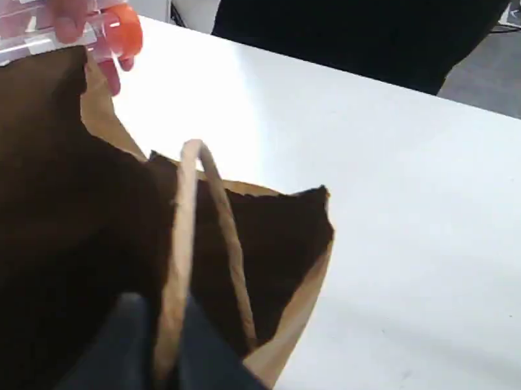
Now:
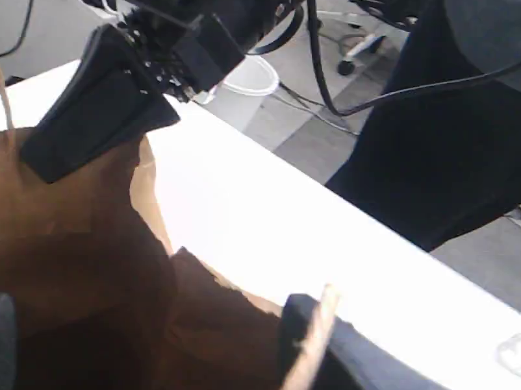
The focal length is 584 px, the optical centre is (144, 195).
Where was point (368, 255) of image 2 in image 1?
[408, 126]
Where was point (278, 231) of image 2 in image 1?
[308, 132]
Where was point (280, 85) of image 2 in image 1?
out of view
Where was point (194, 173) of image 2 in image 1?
[203, 101]
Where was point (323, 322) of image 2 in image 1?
on the gripper
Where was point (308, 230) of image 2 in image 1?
[339, 120]
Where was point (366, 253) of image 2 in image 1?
[405, 124]
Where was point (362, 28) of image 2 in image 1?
out of view
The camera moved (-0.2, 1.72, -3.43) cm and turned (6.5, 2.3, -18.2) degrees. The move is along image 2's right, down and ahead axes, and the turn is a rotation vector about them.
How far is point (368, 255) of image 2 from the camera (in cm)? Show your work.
Same point in image 1: (408, 126)
Lens distortion: small
Without the rotation = (408, 126) rotated by (-6.5, -2.3, 18.2) degrees = (379, 273)
Parallax in y = 273 - 255 = 18 px
Pixels from centre = 273 - 195 = 78 px
Depth = (focal length * move down - pixels from centre * move ahead) / parallax = (584 * 1.72 - 78 * (-3.43)) / 18 = (1004.48 - (-267.54)) / 18 = 1272.02 / 18 = 70.7 cm
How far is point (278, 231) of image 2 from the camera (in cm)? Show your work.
Same point in image 1: (308, 132)
Lens distortion: small
Without the rotation = (308, 132) rotated by (-6.5, -2.3, 18.2) degrees = (284, 248)
Parallax in y = 248 - 231 = 17 px
Pixels from centre = 248 - 195 = 53 px
Depth = (focal length * move down - pixels from centre * move ahead) / parallax = (584 * 1.72 - 53 * (-3.43)) / 17 = (1004.48 - (-181.79)) / 17 = 1186.27 / 17 = 69.8 cm
